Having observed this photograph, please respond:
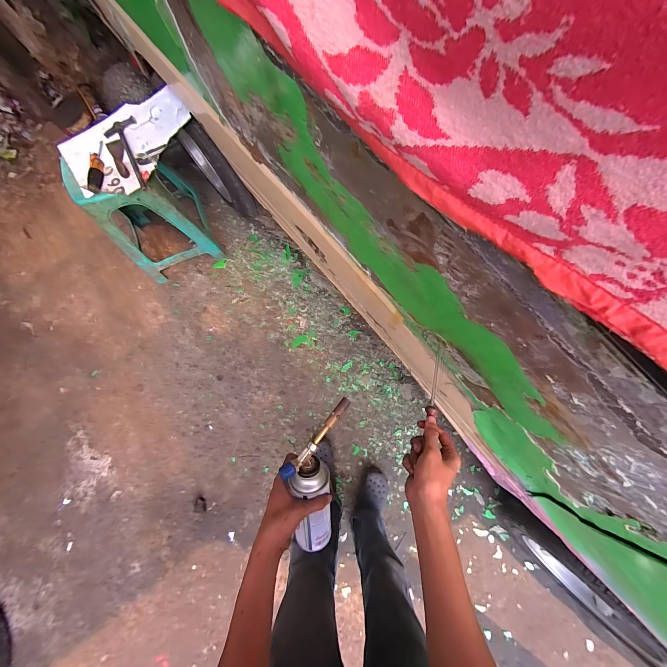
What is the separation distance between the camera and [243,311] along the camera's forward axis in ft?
4.136

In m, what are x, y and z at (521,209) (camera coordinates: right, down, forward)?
(0.146, -0.097, 0.227)

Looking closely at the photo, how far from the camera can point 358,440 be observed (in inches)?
45.35

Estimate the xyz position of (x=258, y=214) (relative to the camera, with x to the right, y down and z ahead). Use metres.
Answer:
(-0.347, -0.546, 1.343)

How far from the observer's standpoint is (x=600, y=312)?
23.3 centimetres

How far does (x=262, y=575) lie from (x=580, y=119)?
553 millimetres

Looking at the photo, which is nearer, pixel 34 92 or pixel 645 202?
pixel 645 202

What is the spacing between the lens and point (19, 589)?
43.61 inches

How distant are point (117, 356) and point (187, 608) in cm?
98.5

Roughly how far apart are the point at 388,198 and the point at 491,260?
0.148m

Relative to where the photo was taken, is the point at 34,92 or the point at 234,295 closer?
the point at 234,295

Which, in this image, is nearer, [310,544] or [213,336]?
[310,544]

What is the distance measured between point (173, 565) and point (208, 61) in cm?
153.7

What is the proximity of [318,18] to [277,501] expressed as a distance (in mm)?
568

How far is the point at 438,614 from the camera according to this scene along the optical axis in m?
0.346

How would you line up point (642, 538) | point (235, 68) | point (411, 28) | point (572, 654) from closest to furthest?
point (411, 28) → point (642, 538) → point (235, 68) → point (572, 654)

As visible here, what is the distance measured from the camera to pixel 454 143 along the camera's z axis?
24.3 cm

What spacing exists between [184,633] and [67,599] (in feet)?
1.645

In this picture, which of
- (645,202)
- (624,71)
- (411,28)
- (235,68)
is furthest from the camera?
(235,68)

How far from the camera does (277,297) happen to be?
4.119 feet

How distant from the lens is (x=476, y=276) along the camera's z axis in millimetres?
328

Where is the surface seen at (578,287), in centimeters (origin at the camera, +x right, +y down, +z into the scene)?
(19.9, -3.7, 23.7)

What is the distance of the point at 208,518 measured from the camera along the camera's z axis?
1116 millimetres
